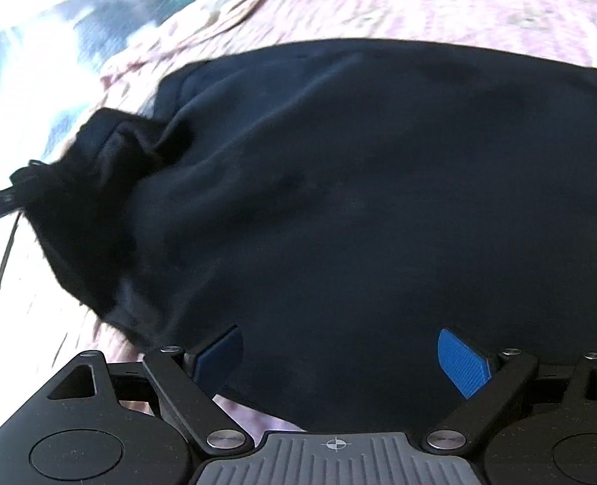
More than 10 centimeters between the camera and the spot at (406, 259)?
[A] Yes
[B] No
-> A
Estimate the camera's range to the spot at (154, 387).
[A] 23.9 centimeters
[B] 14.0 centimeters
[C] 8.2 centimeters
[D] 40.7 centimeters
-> C
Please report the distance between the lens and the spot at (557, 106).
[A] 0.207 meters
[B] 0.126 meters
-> A
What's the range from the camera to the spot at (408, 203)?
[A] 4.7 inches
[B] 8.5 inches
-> B
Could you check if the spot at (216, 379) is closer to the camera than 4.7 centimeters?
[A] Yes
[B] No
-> B
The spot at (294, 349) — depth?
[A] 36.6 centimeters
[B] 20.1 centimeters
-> B
